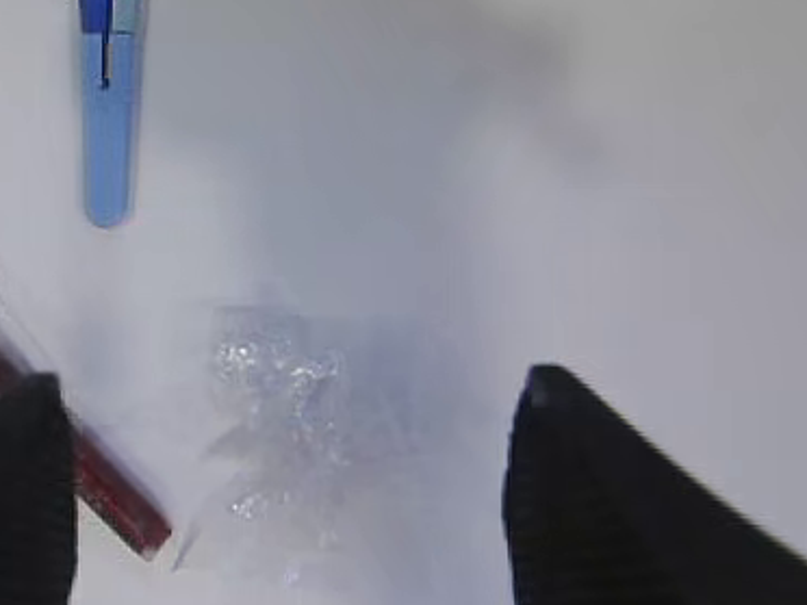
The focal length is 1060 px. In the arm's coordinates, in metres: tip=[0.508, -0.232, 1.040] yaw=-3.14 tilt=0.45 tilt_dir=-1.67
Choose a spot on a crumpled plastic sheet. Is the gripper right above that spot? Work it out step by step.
Crumpled plastic sheet: at (291, 434)
Spot straight below the gripper: (237, 266)
Gap right in the picture ≈ 0.019 m
Gap up in the picture ≈ -0.058 m
Picture right, in the arm's axes = (cos(yaw), sin(yaw)) = (cos(-3.14), sin(-3.14)) = (-1.000, -0.002)
Picture up, in the arm's axes = (-sin(yaw), cos(yaw)) = (0.002, -1.000)
Move = gap right × picture right + gap up × picture up = 0.019 × (-1.000, -0.002) + (-0.058) × (0.002, -1.000) = (-0.019, 0.058) m
Goal = tip + move = (0.508, -0.232) + (-0.019, 0.058) = (0.489, -0.174) m
Distance to move = √((-0.019)² + 0.058²) = 0.061 m
Lined up (within 0.02 m)? 0.061 ≥ 0.02, so no
